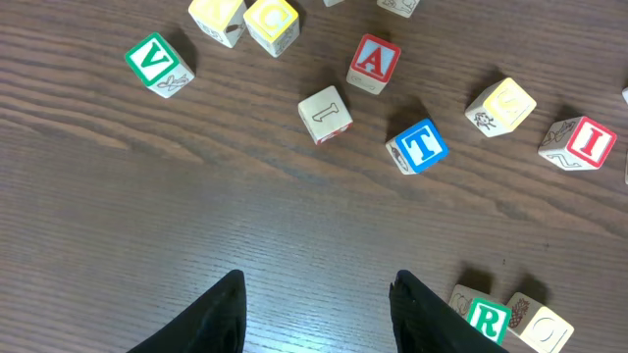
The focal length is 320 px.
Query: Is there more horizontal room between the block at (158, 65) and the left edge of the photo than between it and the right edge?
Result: No.
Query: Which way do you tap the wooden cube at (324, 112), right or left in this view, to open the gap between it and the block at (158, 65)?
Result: Right.
